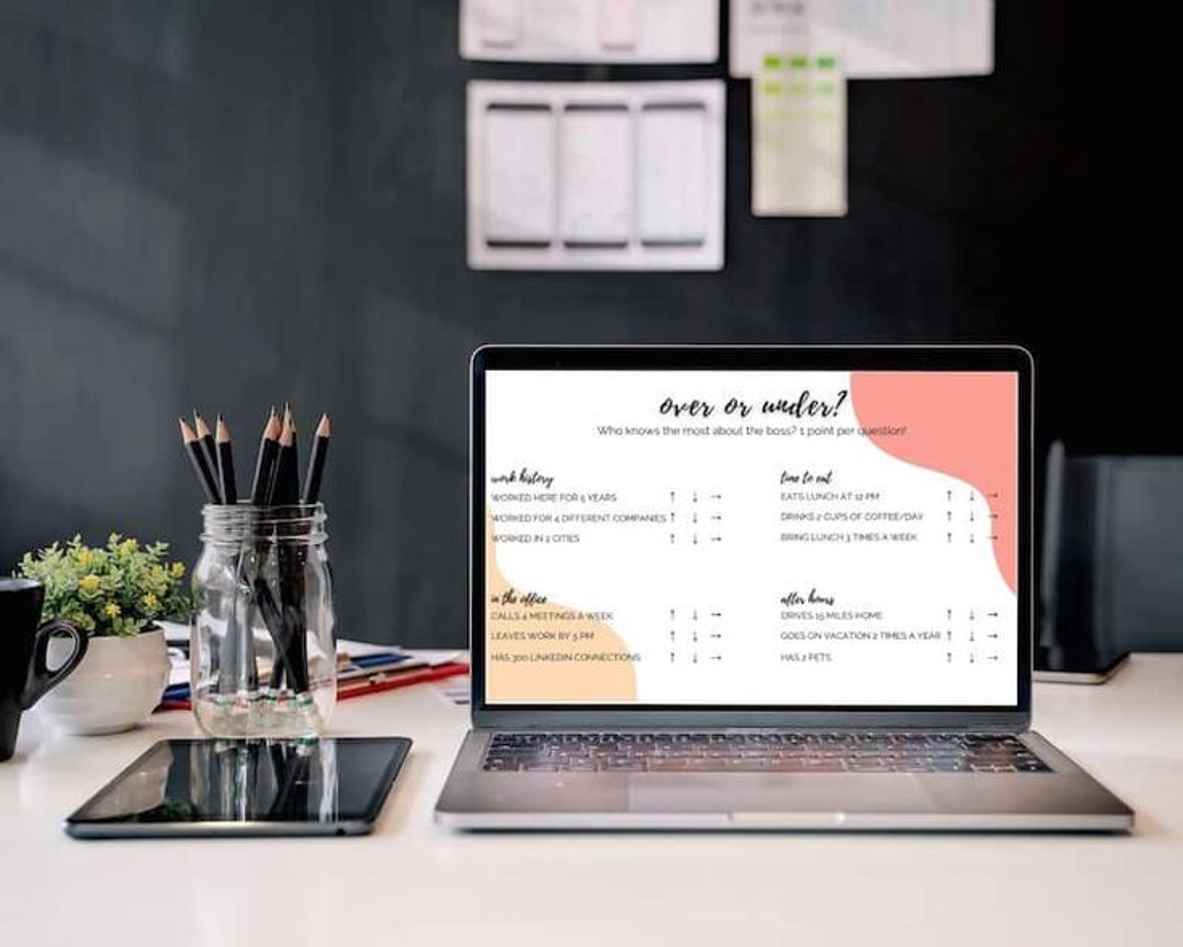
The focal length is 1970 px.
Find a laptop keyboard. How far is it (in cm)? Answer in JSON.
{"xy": [758, 752], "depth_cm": 100.9}
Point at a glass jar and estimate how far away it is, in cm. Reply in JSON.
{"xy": [263, 624], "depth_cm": 107.5}
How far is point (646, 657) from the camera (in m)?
1.06
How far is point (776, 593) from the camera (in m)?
1.07
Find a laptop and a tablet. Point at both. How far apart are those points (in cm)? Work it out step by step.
Laptop: pixel (755, 593), depth: about 106.7 cm
Tablet: pixel (245, 788), depth: about 96.0 cm
Gap across the image: about 27.2 cm
Depth gap = 106.7 - 96.0 = 10.7 cm
Total distance = sqrt(gap across the image^2 + depth gap^2) = sqrt(27.2^2 + 10.7^2) = 29.2 cm
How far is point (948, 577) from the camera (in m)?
1.06
